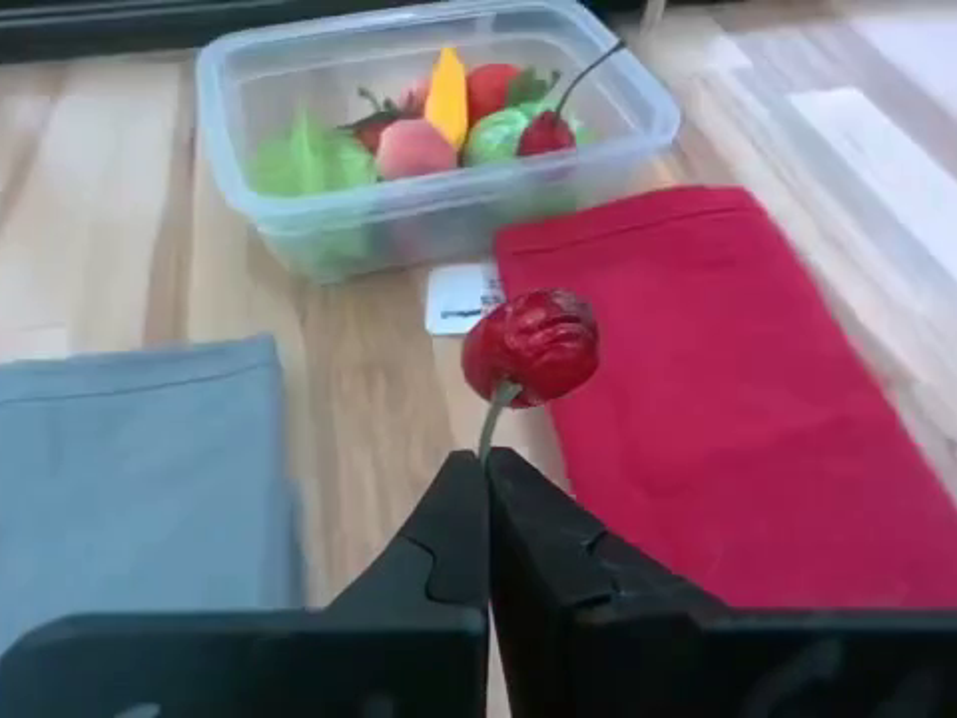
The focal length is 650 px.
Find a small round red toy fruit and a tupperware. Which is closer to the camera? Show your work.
Small round red toy fruit: at (531, 344), depth ≈ 11.6 cm
Tupperware: at (427, 130), depth ≈ 24.1 cm
Depths: 11.6 < 24.1
Closer: small round red toy fruit
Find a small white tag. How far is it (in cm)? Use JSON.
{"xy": [463, 296], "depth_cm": 25.2}
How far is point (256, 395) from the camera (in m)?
0.207
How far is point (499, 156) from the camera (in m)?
0.248
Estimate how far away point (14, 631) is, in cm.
17.1
